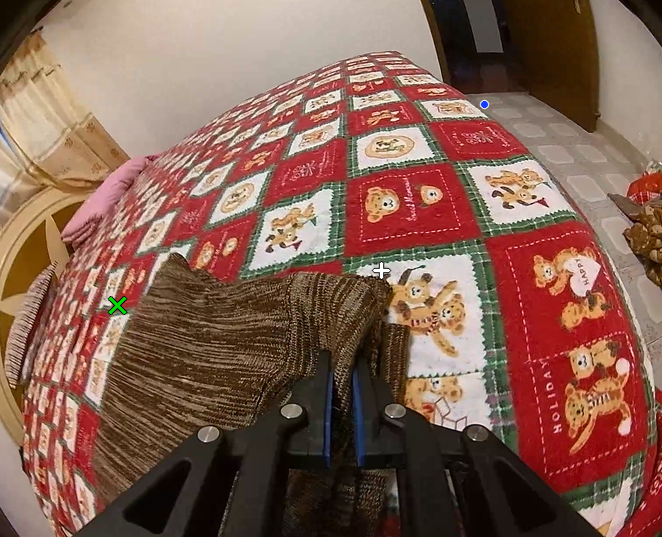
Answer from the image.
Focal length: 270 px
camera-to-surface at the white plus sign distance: 16.2 cm.
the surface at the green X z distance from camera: 29.9 cm.
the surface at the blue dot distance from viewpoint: 148.4 cm.
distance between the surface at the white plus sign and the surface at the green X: 37.4 cm.
